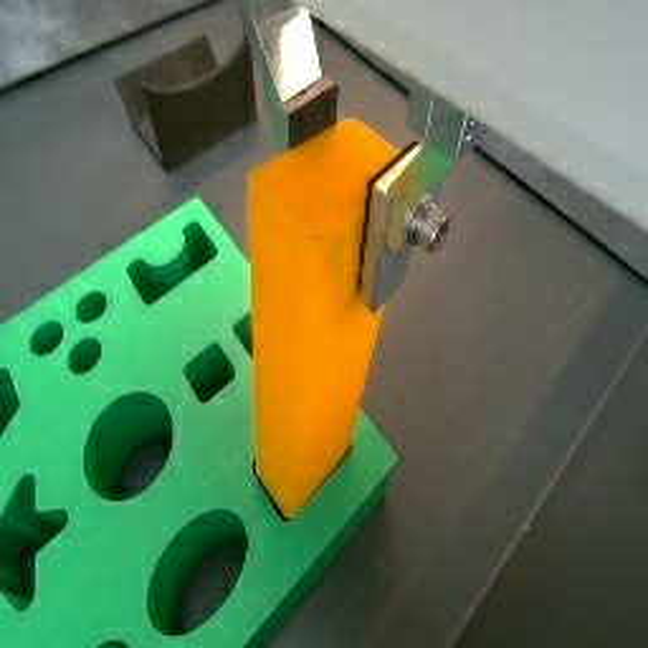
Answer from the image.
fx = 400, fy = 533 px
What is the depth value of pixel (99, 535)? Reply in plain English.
Pixel (99, 535) sits 21.5 cm from the camera.
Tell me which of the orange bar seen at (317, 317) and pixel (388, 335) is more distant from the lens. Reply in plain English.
Of the orange bar seen at (317, 317) and pixel (388, 335), the one sitting further away is pixel (388, 335).
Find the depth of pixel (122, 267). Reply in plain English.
From where the picture was taken, pixel (122, 267) is about 30.0 cm away.
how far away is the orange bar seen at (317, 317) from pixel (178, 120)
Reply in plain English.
The distance of pixel (178, 120) from the orange bar seen at (317, 317) is about 34.5 cm.
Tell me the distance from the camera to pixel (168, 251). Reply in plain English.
Pixel (168, 251) sits 30.9 cm from the camera.
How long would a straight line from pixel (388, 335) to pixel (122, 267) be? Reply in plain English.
The distance from pixel (388, 335) to pixel (122, 267) is 21.5 cm.
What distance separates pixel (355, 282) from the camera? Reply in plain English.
The distance between the lens and pixel (355, 282) is 13.8 cm.
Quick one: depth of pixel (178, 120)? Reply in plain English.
Measured from the camera, pixel (178, 120) is 40.5 cm away.
